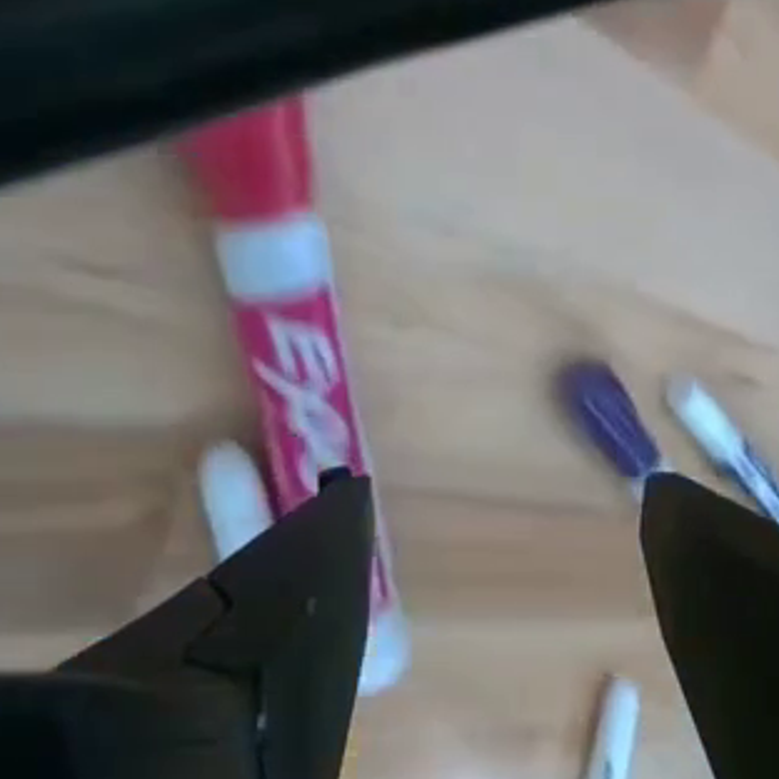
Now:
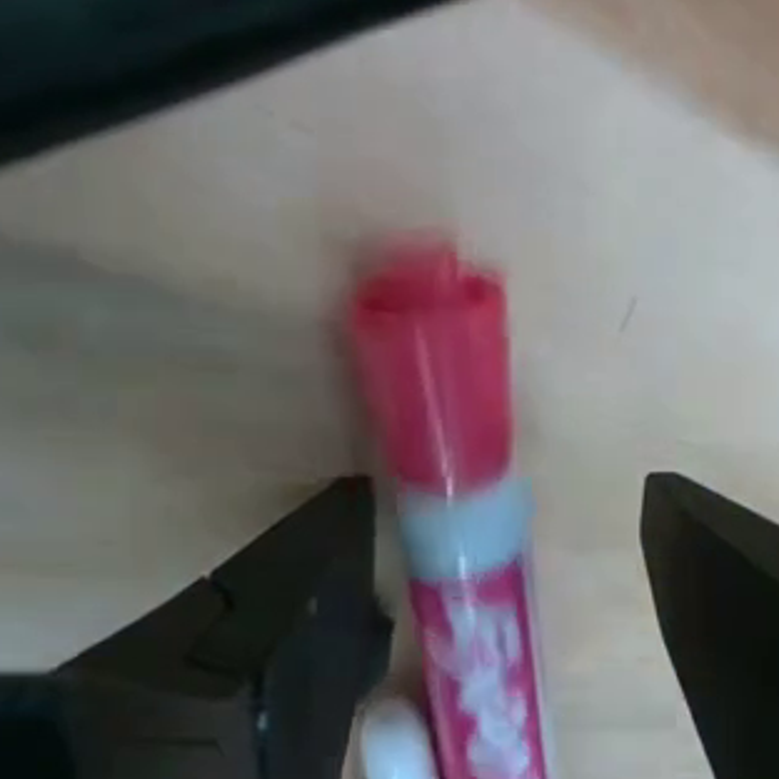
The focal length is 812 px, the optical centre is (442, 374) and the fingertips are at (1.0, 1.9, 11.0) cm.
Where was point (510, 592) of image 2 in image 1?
[323, 321]
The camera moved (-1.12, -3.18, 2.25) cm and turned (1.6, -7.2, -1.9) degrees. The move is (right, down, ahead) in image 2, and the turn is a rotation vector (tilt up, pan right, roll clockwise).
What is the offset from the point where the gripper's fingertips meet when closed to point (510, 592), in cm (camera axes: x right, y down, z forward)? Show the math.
In image 1: (323, 321)
Lens distortion: small
Without the rotation = (323, 321) rotated by (-1.6, 7.2, 1.9) degrees = (427, 342)
Parallax in y = 342 - 592 = -250 px
Pixels from centre = 342 - 374 = -32 px
Depth = (focal length * move down - pixels from centre * move ahead) / parallax = (812 * (-3.18) - (-32) * 2.25) / (-250) = (-2582.16 - (-72)) / (-250) = -2510.16 / (-250) = 10.0 cm
Right of the camera = (x - centre x) * depth / focal length = (510 - 442) * 10.0 / 812 = 0.8 cm
Down from the camera = (y - centre y) * depth / focal length = (592 - 374) * 10.0 / 812 = 2.7 cm
Offset = (right, down, depth) - fingertips = (0.8, 2.7, 10.0) - (1.0, 1.9, 11.0) = (-0.2, 0.8, -1.0) cm
Is that point where the fingertips would close? yes
